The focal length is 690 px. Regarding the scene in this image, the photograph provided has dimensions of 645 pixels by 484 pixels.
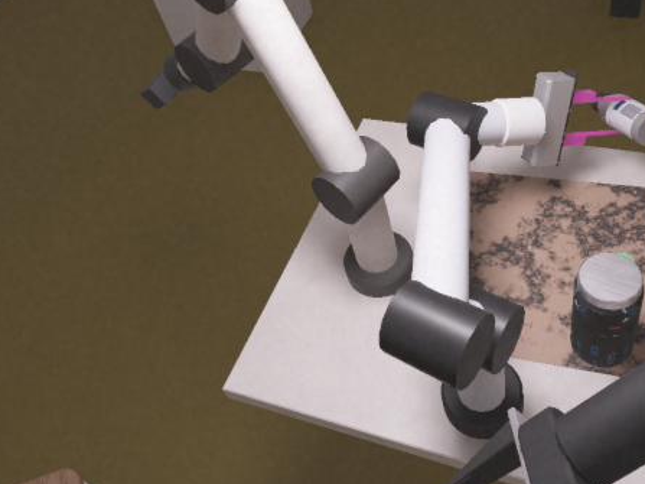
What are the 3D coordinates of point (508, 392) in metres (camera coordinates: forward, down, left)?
(0.825, 0.178, -0.221)

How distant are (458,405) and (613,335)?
0.197 m

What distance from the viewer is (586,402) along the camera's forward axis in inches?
17.95

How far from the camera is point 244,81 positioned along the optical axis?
9.289ft

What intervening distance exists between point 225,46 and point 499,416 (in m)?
0.557

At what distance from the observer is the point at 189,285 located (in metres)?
2.228

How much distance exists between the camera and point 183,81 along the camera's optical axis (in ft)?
3.307

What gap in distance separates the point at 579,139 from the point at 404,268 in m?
0.305

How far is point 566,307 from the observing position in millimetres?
913

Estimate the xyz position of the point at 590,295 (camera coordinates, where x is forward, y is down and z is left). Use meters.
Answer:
(0.753, 0.059, -0.294)

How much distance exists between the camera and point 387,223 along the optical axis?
920 mm

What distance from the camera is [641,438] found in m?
0.423

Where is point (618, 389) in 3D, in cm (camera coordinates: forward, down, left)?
(43.9, 9.4, -18.8)

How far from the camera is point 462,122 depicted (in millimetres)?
843

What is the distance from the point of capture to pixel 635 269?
2.490 feet
